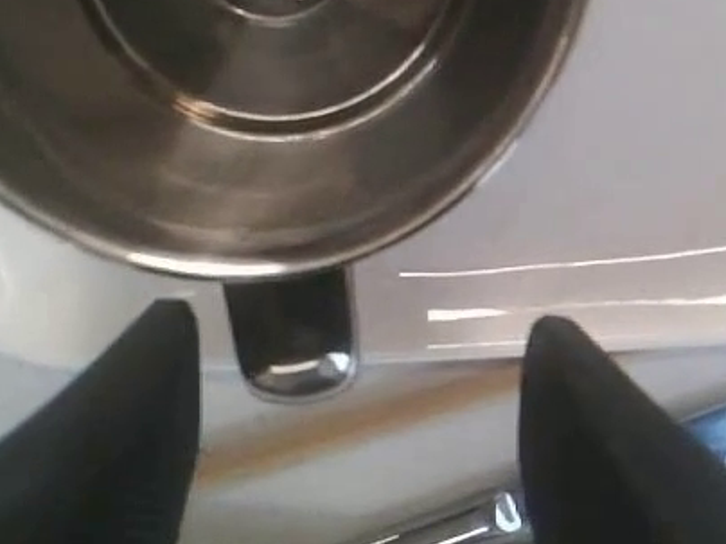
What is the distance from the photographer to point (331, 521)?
0.21 m

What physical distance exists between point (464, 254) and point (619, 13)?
6.0cm

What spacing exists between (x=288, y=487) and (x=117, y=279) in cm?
6.1

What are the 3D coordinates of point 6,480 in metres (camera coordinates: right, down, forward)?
(-0.031, 0.018, 0.081)

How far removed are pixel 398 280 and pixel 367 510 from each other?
55 mm

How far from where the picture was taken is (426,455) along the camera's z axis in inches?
8.10

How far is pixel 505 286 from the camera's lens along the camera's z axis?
7.66 inches

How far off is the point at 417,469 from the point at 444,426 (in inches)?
0.47

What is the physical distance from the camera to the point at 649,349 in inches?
7.89

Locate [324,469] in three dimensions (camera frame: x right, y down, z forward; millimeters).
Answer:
(-9, 44, 206)

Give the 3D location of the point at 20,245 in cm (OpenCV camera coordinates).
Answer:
(-7.3, -0.6, 19.0)

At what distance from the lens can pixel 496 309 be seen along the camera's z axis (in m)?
0.20

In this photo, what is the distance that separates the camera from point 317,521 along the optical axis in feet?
0.69

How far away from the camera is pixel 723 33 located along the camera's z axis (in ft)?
0.60

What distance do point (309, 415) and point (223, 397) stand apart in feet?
0.06

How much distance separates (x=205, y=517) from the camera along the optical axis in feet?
0.68

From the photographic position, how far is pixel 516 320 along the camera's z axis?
196 millimetres

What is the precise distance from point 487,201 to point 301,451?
70 millimetres
